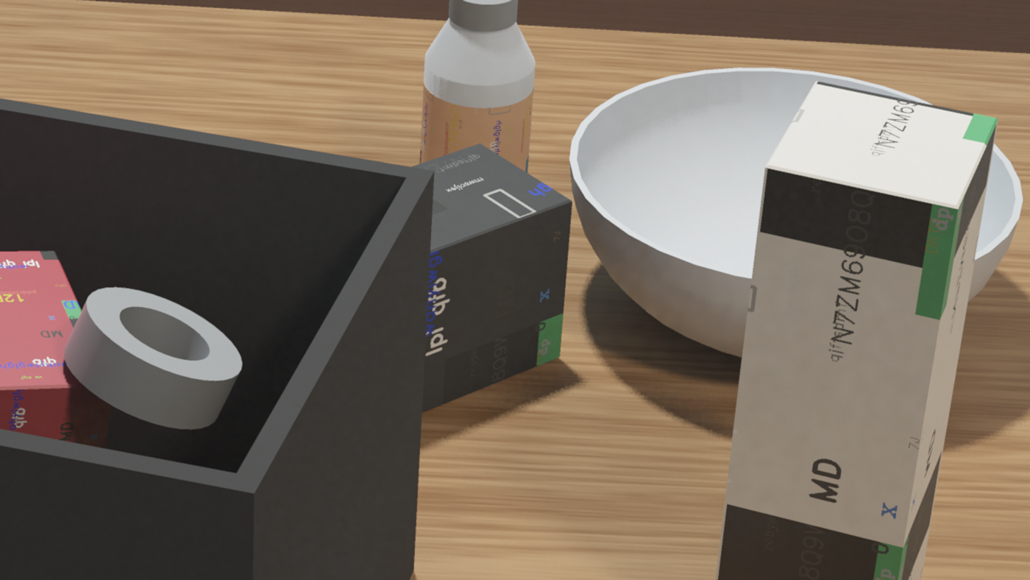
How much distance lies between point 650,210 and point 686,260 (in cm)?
13.4

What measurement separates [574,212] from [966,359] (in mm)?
199

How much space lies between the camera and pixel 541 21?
9.450 feet

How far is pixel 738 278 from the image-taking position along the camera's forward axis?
1111mm

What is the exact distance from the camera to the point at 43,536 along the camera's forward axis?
817 mm

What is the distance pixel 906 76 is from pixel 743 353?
1.671 ft

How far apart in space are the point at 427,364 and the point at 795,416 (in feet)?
0.703

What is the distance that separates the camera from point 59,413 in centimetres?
91.0

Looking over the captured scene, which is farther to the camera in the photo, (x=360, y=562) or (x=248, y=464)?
(x=360, y=562)

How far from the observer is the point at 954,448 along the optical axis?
113.9cm

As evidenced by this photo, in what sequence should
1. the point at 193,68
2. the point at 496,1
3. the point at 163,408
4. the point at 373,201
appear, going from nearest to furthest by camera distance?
the point at 163,408, the point at 373,201, the point at 496,1, the point at 193,68

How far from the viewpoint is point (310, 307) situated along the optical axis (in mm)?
990

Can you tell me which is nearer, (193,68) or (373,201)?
(373,201)

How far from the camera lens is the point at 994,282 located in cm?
125.5

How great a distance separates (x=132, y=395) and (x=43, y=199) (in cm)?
12.7

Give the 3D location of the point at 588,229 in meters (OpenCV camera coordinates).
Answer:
(0.031, -0.025, 1.164)

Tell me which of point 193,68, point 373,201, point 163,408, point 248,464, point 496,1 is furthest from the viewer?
point 193,68

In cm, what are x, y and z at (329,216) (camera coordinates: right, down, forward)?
(-6.4, -2.6, 96.9)

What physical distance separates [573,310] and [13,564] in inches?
16.96

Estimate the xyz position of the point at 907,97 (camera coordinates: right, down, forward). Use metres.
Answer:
(0.175, -0.086, 1.254)

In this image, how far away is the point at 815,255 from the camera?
92.4cm

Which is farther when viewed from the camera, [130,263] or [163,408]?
[130,263]

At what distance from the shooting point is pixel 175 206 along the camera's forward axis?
98.2 centimetres
